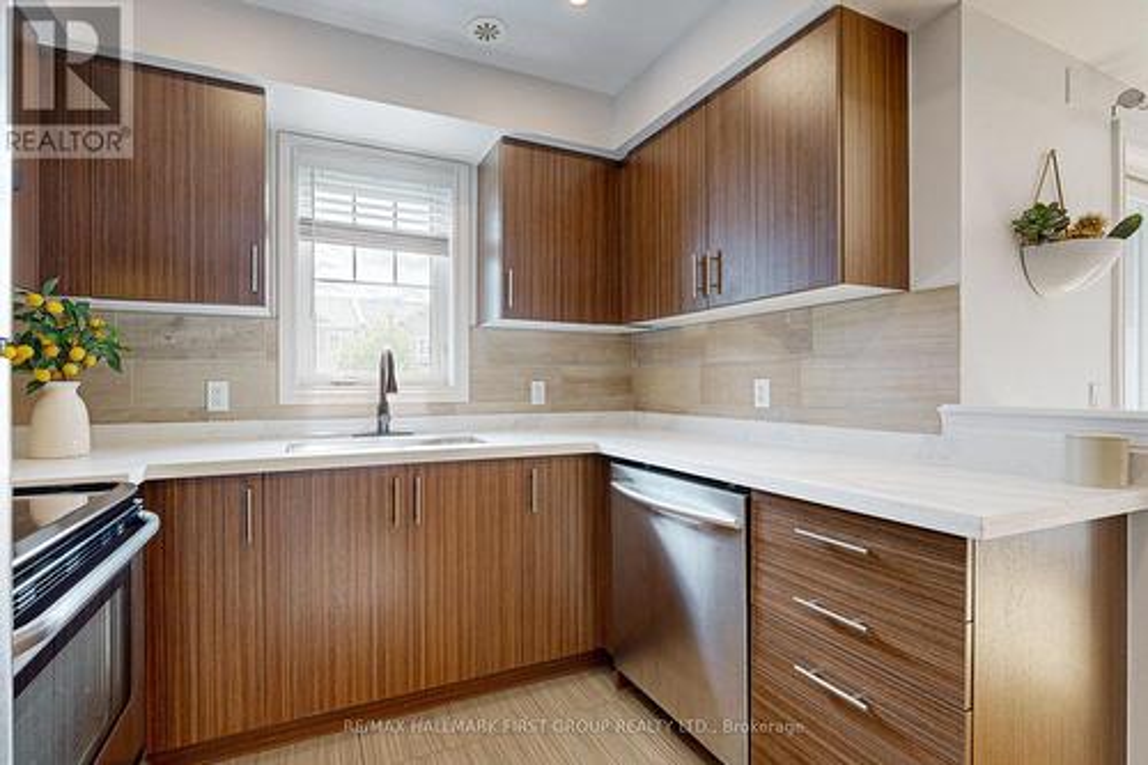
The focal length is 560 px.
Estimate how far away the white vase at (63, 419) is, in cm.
171.7
